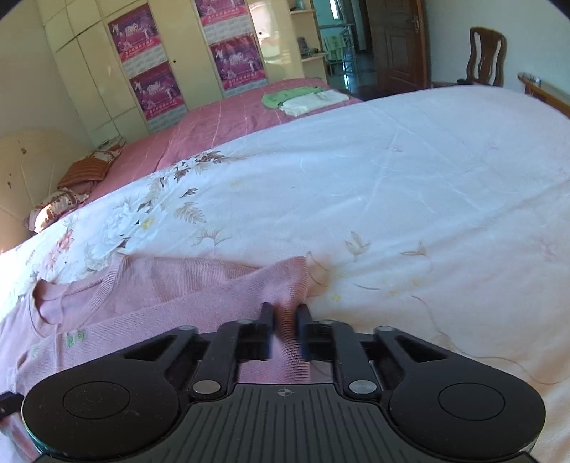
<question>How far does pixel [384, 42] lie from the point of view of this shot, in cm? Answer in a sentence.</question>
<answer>Pixel [384, 42] appears at a camera distance of 224.4 cm.</answer>
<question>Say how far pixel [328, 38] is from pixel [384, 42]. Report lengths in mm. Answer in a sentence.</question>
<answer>A straight line from pixel [328, 38] to pixel [384, 42] would be 1052 mm long.</answer>
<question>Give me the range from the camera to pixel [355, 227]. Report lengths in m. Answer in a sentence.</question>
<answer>The z-distance from the camera to pixel [355, 227] is 0.204 m.</answer>
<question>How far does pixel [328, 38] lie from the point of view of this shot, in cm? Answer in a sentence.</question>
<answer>Relative to the camera, pixel [328, 38] sits at a depth of 292.0 cm.</answer>
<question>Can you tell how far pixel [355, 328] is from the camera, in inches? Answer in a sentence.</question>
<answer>Seen from the camera, pixel [355, 328] lies at a depth of 5.9 in.</answer>
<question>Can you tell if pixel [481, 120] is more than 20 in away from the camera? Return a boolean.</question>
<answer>false</answer>
